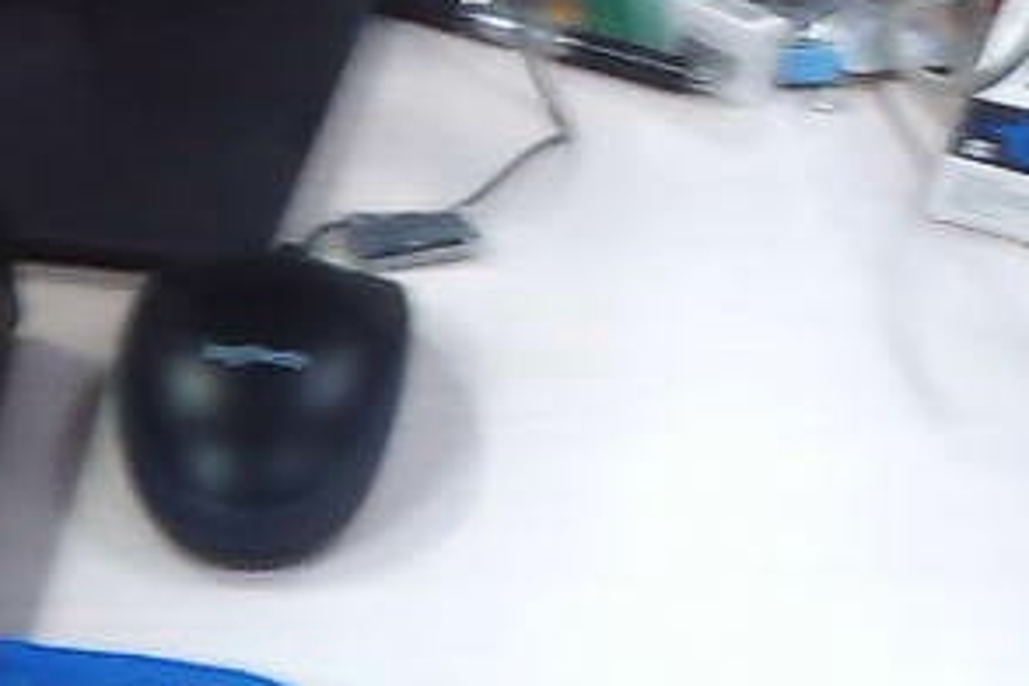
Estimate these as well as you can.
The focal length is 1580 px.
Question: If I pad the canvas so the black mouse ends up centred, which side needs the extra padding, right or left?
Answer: Left.

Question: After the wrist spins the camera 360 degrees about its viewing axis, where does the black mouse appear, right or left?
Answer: Left.

